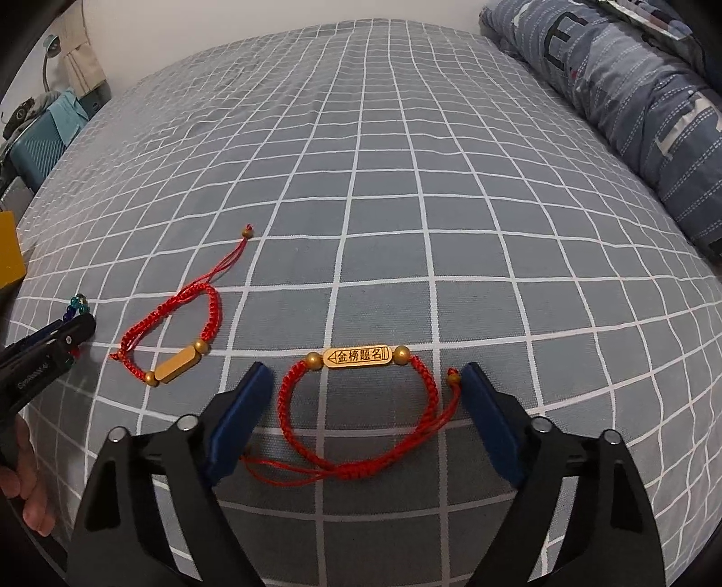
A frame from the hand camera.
dist the spot at pixel (490,341) to the spot at pixel (332,64)?
(1) 0.947 m (2) 2.722 m (3) 1.605 m (4) 0.558 m
(4)

Depth of the spot at pixel (283,181) from the viewer?
(1) 0.111 m (2) 0.198 m
(2)

Which one is closer up, the spot at pixel (459,199) or the spot at pixel (434,326)?
(1) the spot at pixel (434,326) (2) the spot at pixel (459,199)
(1)

How far does the camera sit from the spot at pixel (411,188)?
(1) 0.090 m (2) 0.189 m (3) 0.043 m
(2)

Can you tell how far the spot at pixel (332,64) is from the camera?
(1) 0.687 m (2) 0.400 m
(2)

please estimate depth for the spot at pixel (380,305)
(1) 0.063 m (2) 0.014 m (3) 0.029 m (4) 0.134 m
(4)

Checking: how far is the spot at pixel (490,341) from my camera right now?
(1) 0.063 m (2) 0.033 m (3) 0.122 m
(3)

Find the distance between the spot at pixel (380,305) and the spot at pixel (411,188).
(1) 0.102 m (2) 0.220 m
(1)

